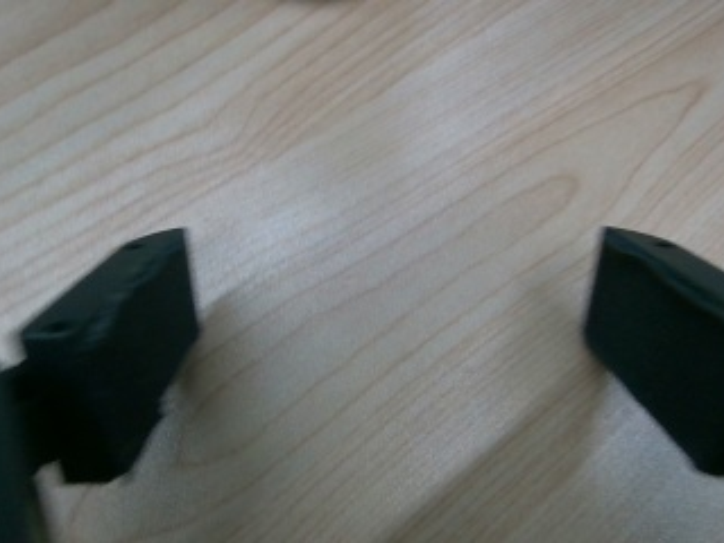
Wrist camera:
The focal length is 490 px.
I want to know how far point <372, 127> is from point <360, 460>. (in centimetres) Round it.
approx. 8 centimetres
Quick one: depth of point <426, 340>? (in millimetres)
approx. 102 millimetres
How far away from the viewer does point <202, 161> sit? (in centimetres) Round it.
approx. 12 centimetres
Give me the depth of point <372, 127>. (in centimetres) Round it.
approx. 12 centimetres
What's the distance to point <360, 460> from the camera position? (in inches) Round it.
approx. 4 inches
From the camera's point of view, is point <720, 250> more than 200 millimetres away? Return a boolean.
false
